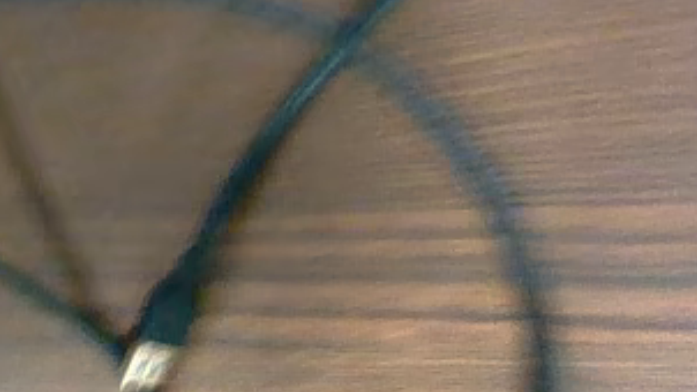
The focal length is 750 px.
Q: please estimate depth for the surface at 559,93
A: 0.194 m
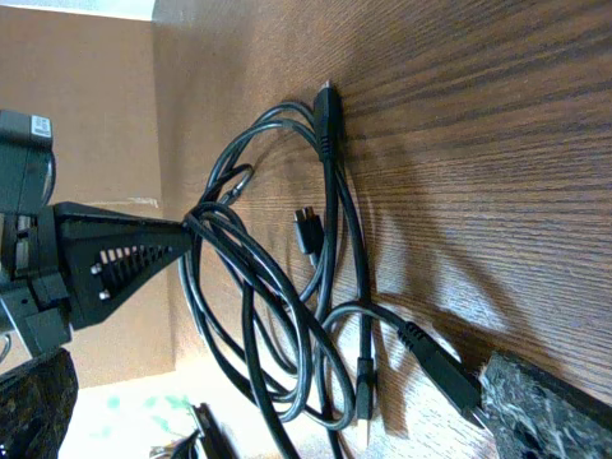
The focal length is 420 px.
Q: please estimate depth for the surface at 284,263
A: 0.303 m
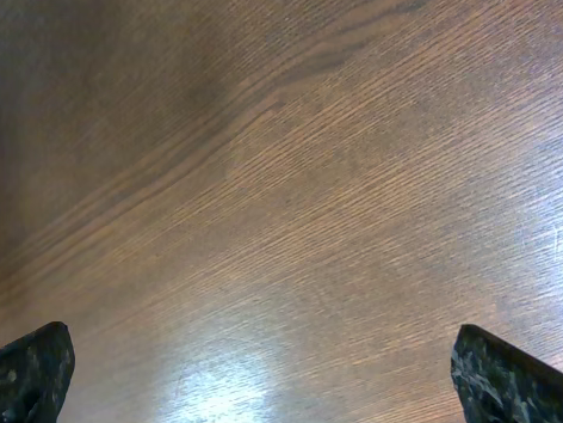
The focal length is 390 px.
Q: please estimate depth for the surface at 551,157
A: 0.216 m
